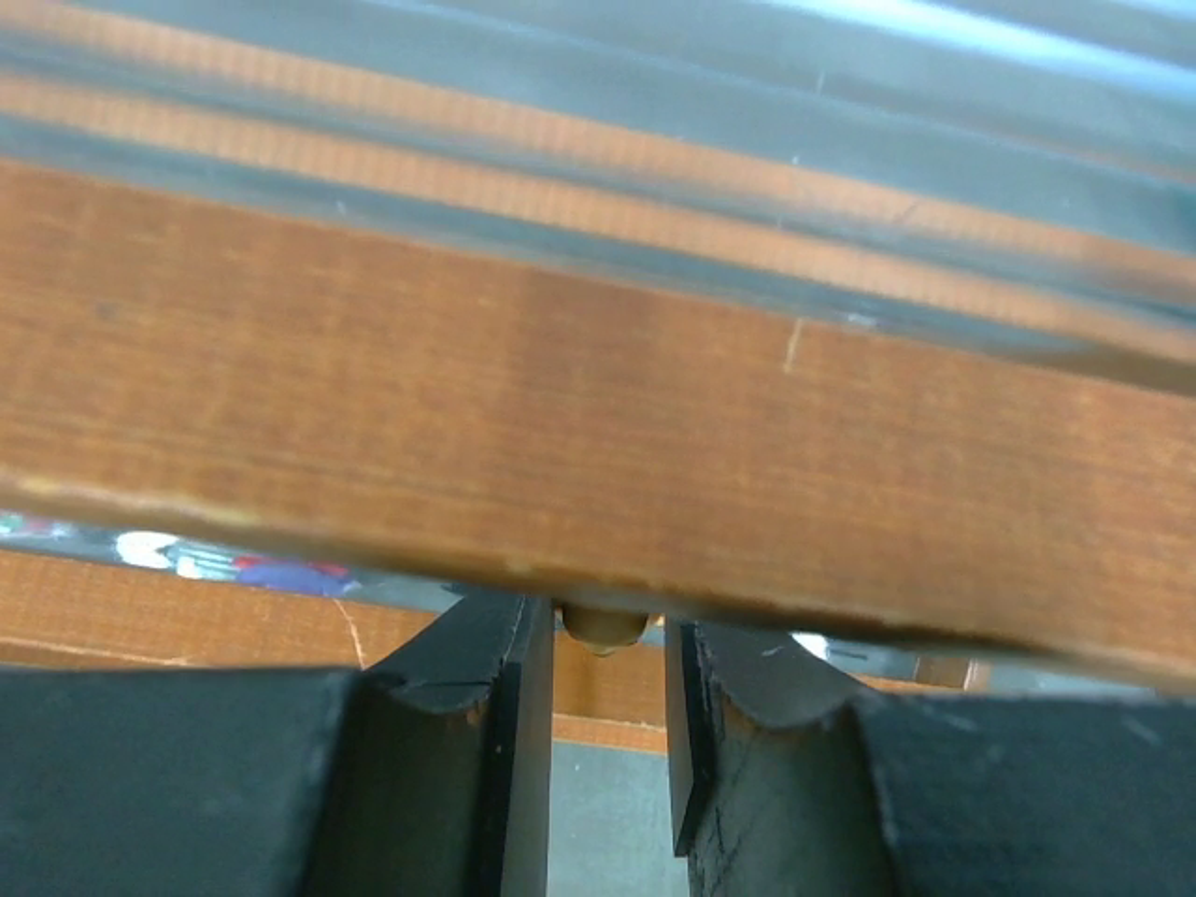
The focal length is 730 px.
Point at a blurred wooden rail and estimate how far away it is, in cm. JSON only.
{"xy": [561, 430], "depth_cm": 4.5}
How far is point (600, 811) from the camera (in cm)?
32.2
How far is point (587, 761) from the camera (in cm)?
32.3
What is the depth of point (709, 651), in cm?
8.4
